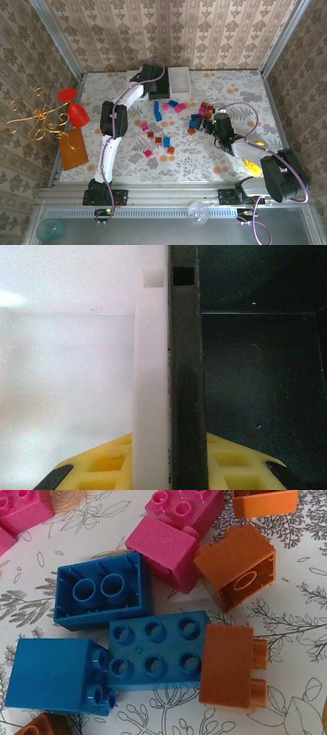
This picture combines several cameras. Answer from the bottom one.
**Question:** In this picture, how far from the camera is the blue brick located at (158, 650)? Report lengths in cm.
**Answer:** The depth is 15.9 cm.

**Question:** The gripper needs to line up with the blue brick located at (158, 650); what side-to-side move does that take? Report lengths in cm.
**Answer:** For the blue brick located at (158, 650): 0.4 cm to the right.

